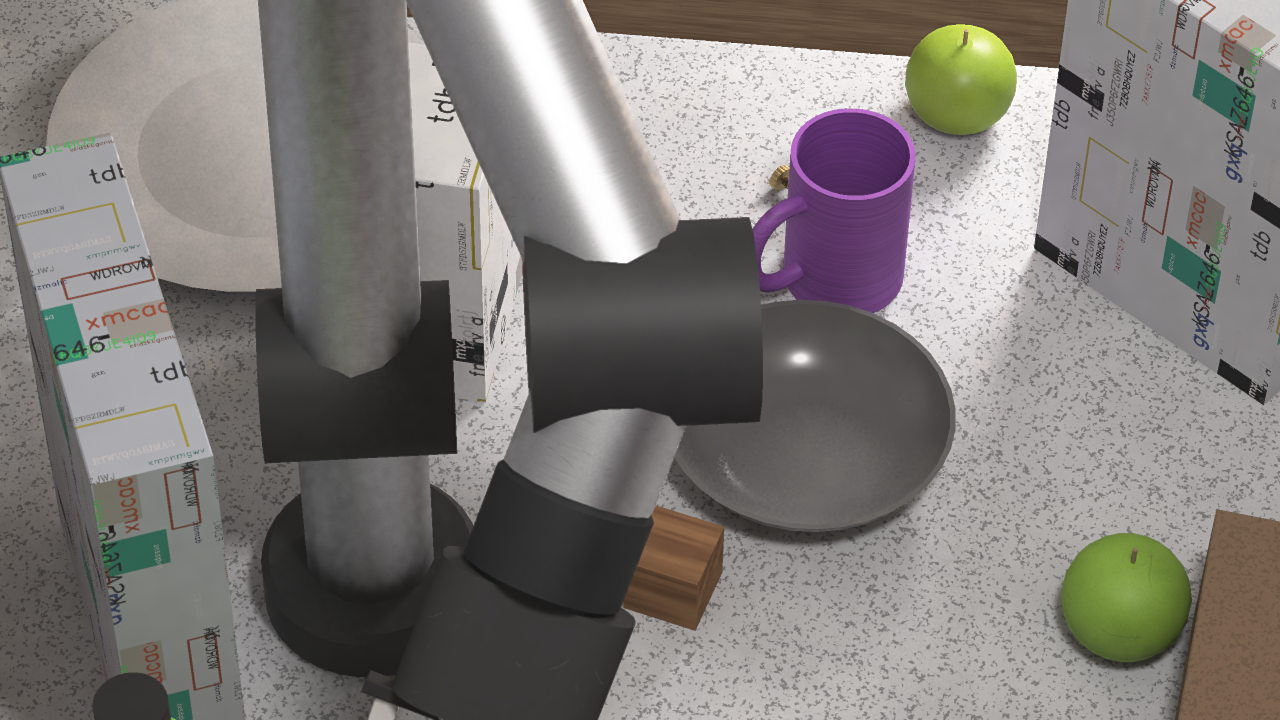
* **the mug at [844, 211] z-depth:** 2.0 meters
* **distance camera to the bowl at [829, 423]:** 2.0 meters
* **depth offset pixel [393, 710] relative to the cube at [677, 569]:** -0.3 meters
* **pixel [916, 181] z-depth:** 2.1 meters
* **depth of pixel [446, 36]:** 1.5 meters
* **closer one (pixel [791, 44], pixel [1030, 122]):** pixel [1030, 122]
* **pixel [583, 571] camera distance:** 1.5 meters
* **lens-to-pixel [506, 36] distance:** 1.5 meters
